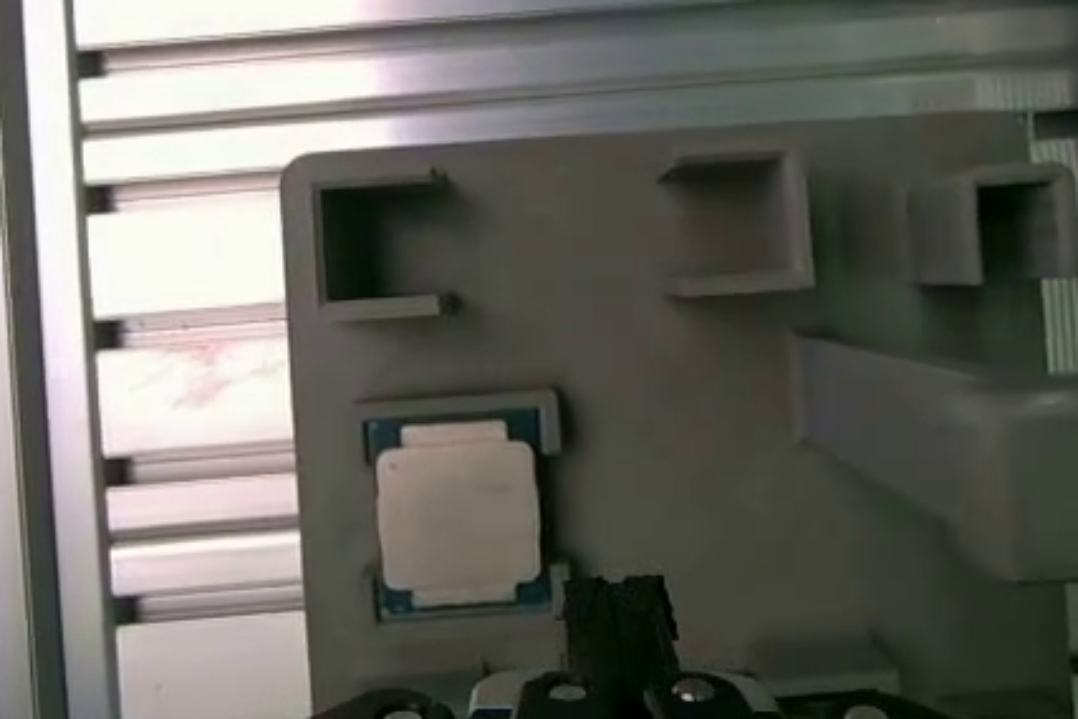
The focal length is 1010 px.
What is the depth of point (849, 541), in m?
0.29
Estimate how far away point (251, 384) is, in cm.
29.0
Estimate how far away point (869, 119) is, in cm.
29.1
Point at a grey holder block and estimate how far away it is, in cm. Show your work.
Pixel: (1038, 470)
Edges: (966, 550), (989, 378)
Size in the image = √((989 - 966)² + (550 - 378)²) = 174 px
Physical size ≈ 2.7 cm
Distance from the camera = focal length × physical size / size in the image = 1010 × 2.7 / 174 = 15.7 cm
